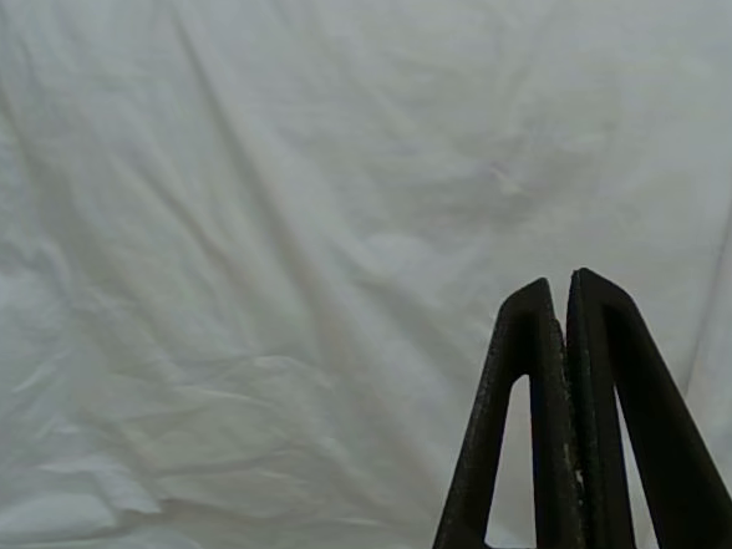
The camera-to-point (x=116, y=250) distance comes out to 53.1 centimeters.
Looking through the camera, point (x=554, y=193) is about 45.9 centimeters away.
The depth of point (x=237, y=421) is 52.8 centimeters.
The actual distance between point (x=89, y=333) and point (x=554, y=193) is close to 32.2 centimeters.
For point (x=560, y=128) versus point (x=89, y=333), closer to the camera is point (x=560, y=128).
